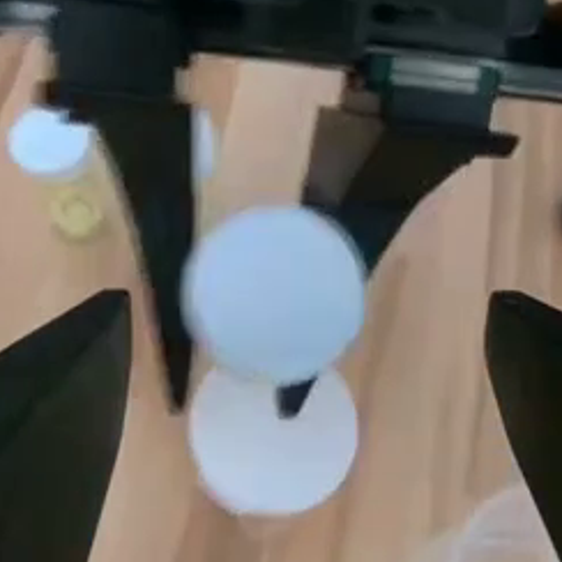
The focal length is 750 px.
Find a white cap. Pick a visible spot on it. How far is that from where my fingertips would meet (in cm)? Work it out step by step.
Where the fingertips would meet: pixel (321, 319), depth ~ 10.9 cm
White cap: pixel (277, 268), depth ~ 10.9 cm
Forward = object depth - fingertip depth = 10.9 - 10.9 = 0.0 cm
Right of the fingertips ~ -0.6 cm
Down from the fingertips ~ -0.7 cm
Total distance = sqrt(forward**2 + right**2 + down**2) = sqrt(0.0**2 + (-0.6)**2 + (-0.7)**2) = 0.9 cm
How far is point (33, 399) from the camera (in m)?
0.070
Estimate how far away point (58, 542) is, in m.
0.076
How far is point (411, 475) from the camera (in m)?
0.255
